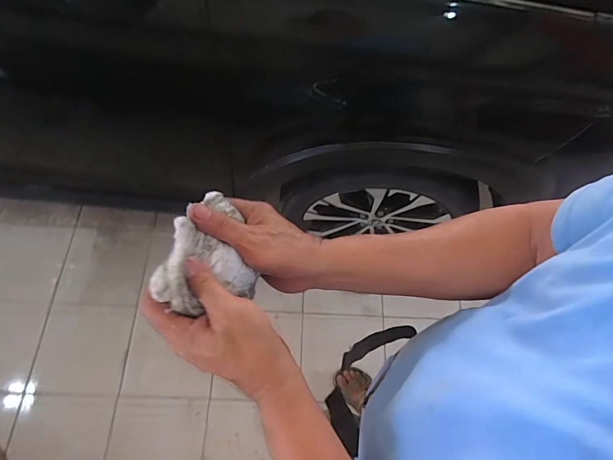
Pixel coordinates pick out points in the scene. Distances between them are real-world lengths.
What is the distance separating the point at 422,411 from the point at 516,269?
6.77 inches

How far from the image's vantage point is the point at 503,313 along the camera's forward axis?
0.325 m

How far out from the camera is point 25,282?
1421mm

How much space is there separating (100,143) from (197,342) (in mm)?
907

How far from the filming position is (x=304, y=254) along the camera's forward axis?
1.215 ft

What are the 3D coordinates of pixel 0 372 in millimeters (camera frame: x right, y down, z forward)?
(-1002, 467, 1285)

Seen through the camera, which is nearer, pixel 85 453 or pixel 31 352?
pixel 85 453

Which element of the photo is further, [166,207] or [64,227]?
[64,227]

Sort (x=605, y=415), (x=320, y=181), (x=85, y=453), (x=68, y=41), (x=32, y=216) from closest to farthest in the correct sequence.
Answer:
(x=605, y=415), (x=68, y=41), (x=320, y=181), (x=85, y=453), (x=32, y=216)

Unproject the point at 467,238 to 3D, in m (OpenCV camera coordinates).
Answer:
(0.160, 0.008, 0.384)

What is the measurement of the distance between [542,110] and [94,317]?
146.1 cm

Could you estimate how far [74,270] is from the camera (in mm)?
1441

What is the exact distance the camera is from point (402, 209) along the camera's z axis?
3.744ft

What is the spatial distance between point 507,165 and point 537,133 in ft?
0.281

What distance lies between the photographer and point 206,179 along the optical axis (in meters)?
1.088

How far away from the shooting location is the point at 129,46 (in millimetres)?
705

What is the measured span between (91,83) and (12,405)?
3.484ft

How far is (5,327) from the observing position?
135.6 cm

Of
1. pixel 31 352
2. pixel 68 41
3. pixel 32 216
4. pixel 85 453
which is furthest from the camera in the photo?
pixel 32 216

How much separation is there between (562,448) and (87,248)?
160.5 cm

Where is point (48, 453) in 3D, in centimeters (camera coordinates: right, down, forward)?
(-79.8, 69.3, 121.3)

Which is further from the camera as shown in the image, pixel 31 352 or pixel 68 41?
pixel 31 352

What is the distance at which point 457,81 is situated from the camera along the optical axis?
0.756 meters
